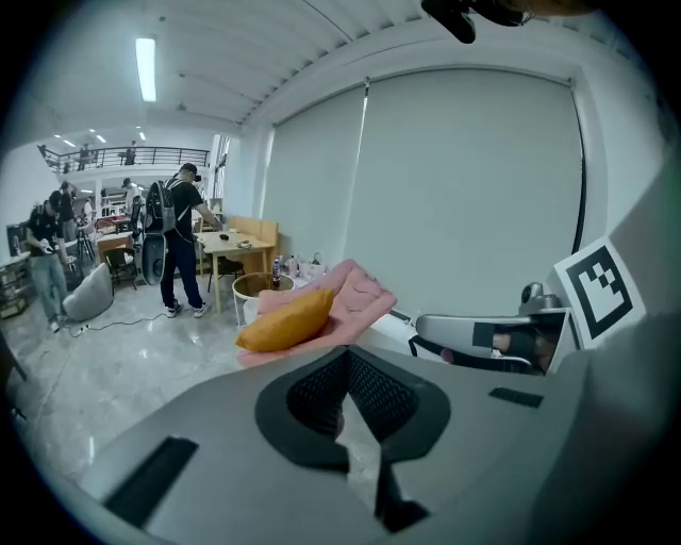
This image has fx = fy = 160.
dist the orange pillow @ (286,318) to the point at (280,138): 261.7 cm
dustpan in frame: 0
